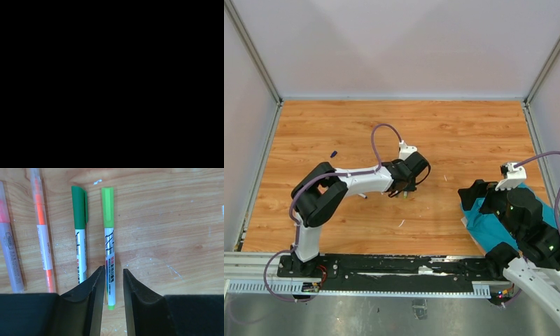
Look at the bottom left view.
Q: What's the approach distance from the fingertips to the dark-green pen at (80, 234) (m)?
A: Approx. 0.024 m.
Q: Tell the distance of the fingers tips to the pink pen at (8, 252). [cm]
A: Approx. 11.1 cm.
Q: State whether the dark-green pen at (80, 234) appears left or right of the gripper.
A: Left.
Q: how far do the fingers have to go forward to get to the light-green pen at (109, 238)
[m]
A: Approx. 0.027 m.
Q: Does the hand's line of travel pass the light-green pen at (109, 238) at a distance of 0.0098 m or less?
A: No.
